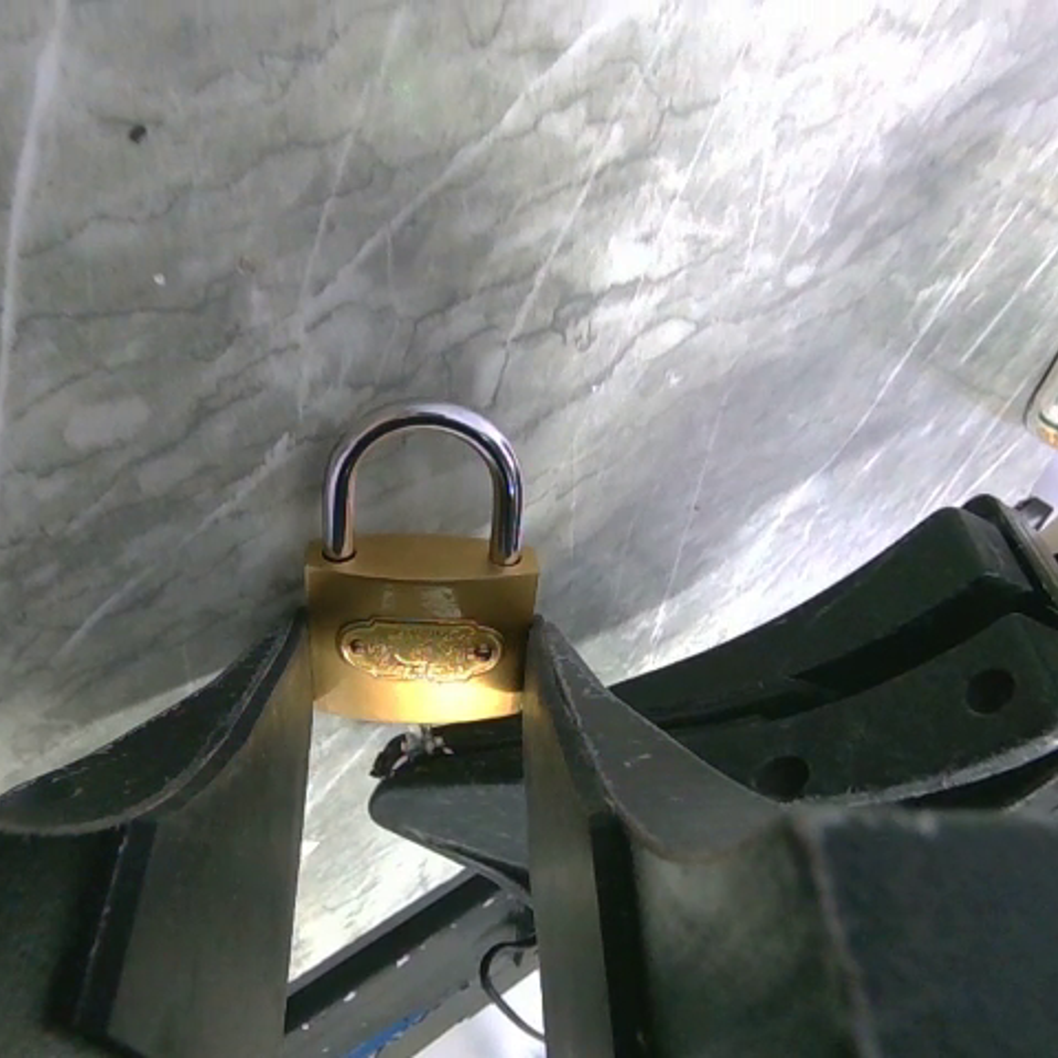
[request] would the small brass padlock be more than 9 cm across
Answer yes or no.
[reply] no
